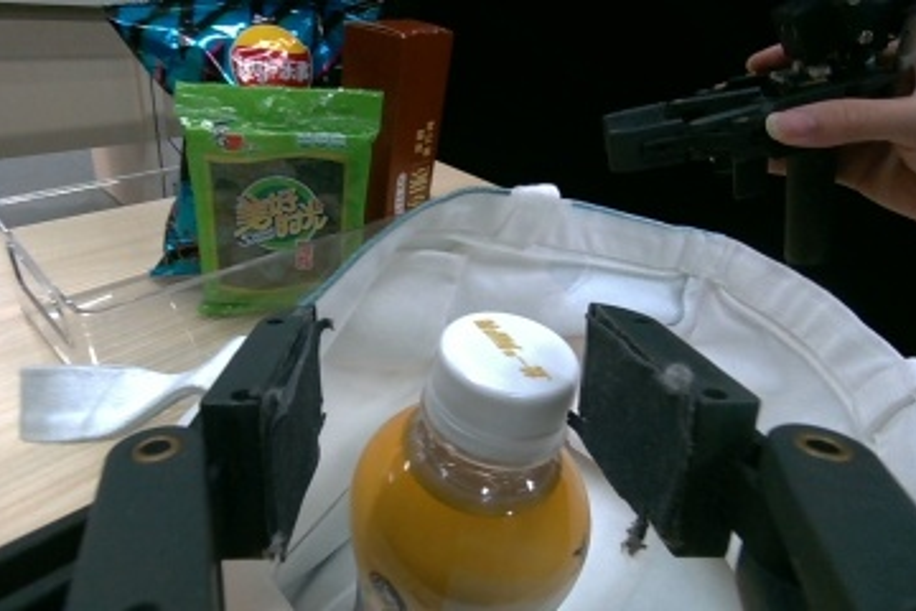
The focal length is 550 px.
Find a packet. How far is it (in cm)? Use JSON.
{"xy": [281, 141], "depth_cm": 32.0}
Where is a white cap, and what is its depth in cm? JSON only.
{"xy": [502, 388], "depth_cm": 10.5}
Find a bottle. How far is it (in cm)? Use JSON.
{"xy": [466, 490], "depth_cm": 11.7}
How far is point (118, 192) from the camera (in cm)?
43.9
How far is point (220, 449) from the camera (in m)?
0.07
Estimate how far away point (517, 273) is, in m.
0.28
